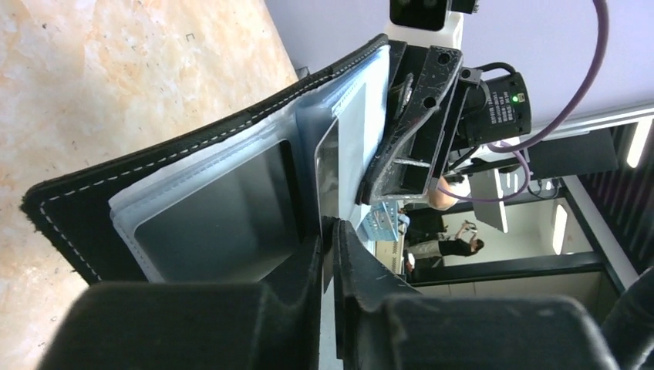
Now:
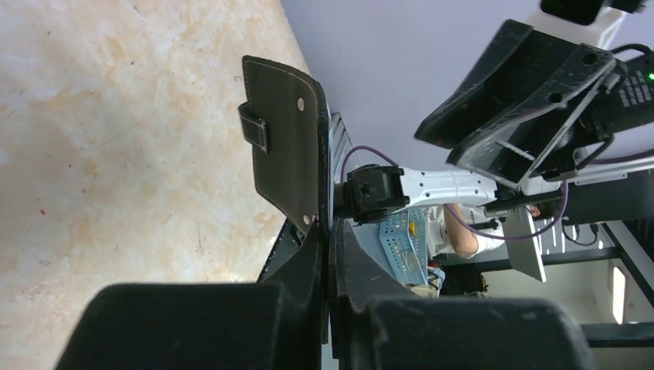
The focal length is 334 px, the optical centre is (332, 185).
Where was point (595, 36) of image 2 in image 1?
moved
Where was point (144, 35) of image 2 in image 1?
out of view
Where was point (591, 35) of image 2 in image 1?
moved
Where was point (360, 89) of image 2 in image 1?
[330, 41]
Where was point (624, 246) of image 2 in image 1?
[568, 186]
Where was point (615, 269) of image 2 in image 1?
[559, 207]
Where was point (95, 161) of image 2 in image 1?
[7, 168]
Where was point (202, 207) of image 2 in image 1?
hidden
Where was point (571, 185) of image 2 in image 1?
[538, 141]
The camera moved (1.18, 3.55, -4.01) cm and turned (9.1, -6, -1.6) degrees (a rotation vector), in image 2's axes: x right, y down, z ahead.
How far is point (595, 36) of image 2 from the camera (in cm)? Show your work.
Same point in image 1: it moved, so can't triangulate
Depth: about 22.7 cm
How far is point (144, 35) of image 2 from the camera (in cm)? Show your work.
Same point in image 1: out of view, so can't triangulate
Depth: about 31.7 cm
